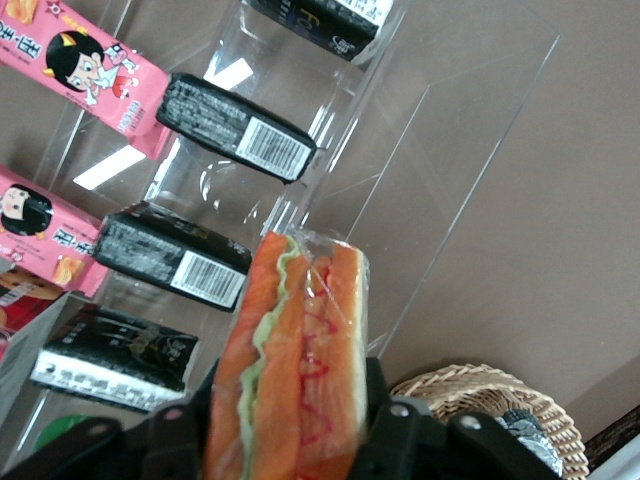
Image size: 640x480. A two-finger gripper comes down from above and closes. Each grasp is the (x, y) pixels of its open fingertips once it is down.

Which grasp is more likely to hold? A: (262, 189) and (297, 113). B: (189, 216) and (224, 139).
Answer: A

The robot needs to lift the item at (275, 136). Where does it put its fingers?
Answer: [[224, 176], [262, 90]]

